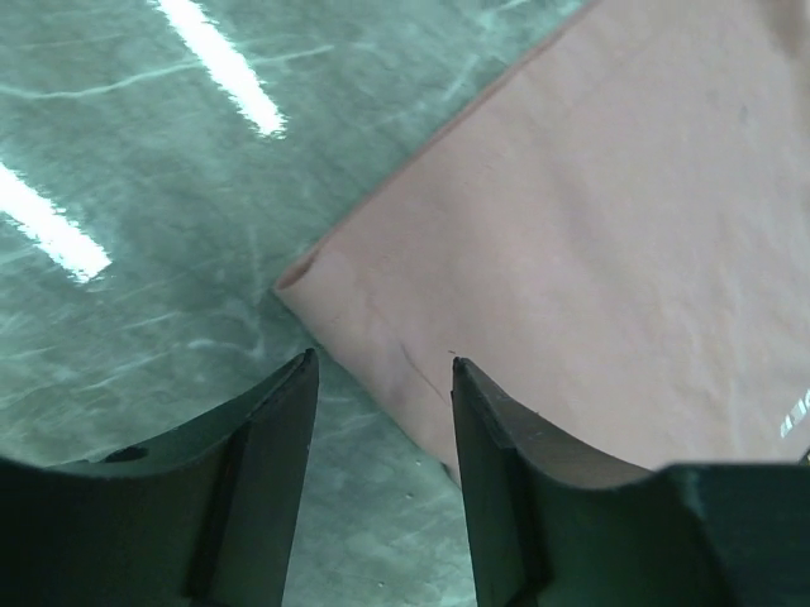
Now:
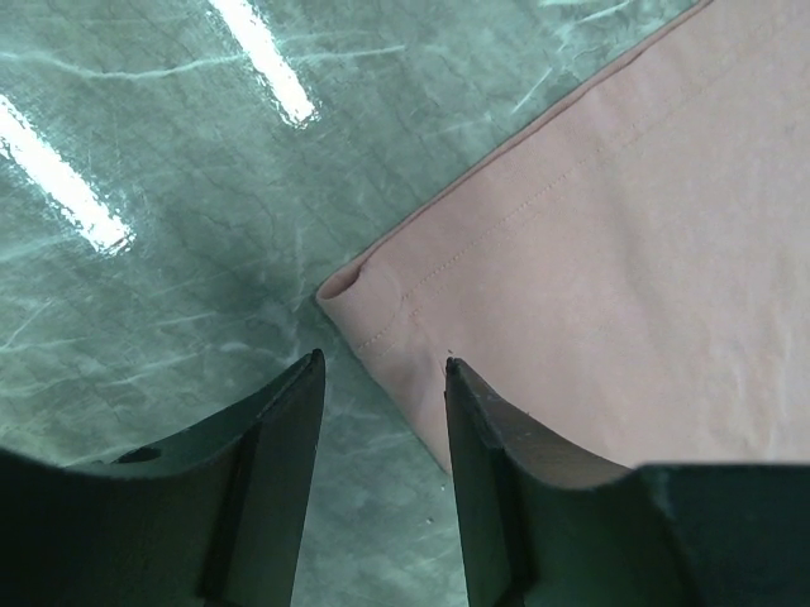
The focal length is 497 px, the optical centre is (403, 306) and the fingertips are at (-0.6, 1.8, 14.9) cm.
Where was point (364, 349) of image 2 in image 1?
[324, 335]
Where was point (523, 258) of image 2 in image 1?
[470, 237]
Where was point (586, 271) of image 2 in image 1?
[532, 244]
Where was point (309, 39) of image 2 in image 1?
[241, 47]
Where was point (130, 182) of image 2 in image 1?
[84, 195]
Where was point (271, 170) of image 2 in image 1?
[218, 172]
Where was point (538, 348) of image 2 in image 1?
[494, 322]
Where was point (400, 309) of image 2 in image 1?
[356, 294]
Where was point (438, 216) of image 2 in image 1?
[384, 204]
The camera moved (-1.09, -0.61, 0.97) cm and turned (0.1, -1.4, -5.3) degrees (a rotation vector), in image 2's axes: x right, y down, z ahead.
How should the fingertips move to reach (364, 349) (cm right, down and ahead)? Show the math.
In image 1: (324, 335)
Lens distortion: small
With the camera's turn undone = (324, 335) rotated by (-0.1, 1.4, 5.3) degrees = (334, 329)
Parallax in x = 334 − 364 = -30 px
Pixels from centre = 334 − 403 = -69 px
Depth = (focal length × move right − pixels from centre × move ahead) / parallax = (497 × (-1.09) − (-69) × 0.97) / (-30) = (-541.73 − (-66.93)) / (-30) = -474.8 / (-30) = 15.8 cm
Right of the camera = (x − centre x) × depth / focal length = (364 − 403) × 15.8 / 497 = -1.2 cm
Down from the camera = (y − centre y) × depth / focal length = (349 − 306) × 15.8 / 497 = 1.4 cm
From the fingertips = (right, down, depth) − fingertips = (-1.2, 1.4, 15.8) − (-0.6, 1.8, 14.9) = (-0.6, -0.4, 0.9) cm
Between the fingers? maybe
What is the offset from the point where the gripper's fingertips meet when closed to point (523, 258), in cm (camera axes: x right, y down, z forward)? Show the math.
In image 1: (470, 237)
Lens distortion: small
With the camera's turn undone = (470, 237) rotated by (-0.1, 1.4, 5.3) degrees = (488, 245)
Parallax in x = 488 − 523 = -35 px
Pixels from centre = 488 − 403 = 85 px
Depth = (focal length × move right − pixels from centre × move ahead) / parallax = (497 × (-1.09) − 85 × 0.97) / (-35) = (-541.73 − 82.45) / (-35) = -624.18 / (-35) = 17.8 cm
Right of the camera = (x − centre x) × depth / focal length = (523 − 403) × 17.8 / 497 = 4.3 cm
Down from the camera = (y − centre y) × depth / focal length = (258 − 306) × 17.8 / 497 = -1.7 cm
From the fingertips = (right, down, depth) − fingertips = (4.3, -1.7, 17.8) − (-0.6, 1.8, 14.9) = (4.9, -3.5, 2.9) cm
Between the fingers? no
